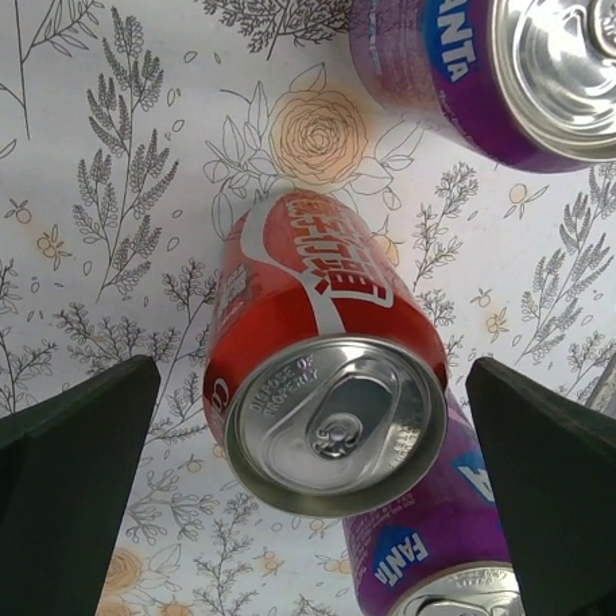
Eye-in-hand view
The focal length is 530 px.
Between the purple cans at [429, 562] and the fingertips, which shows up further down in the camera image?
In the camera image, the purple cans at [429, 562] appears further down.
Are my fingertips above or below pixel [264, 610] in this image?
The fingertips appear above pixel [264, 610] in the image.
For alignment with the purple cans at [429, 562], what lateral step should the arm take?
For the purple cans at [429, 562]: 36 mm right.
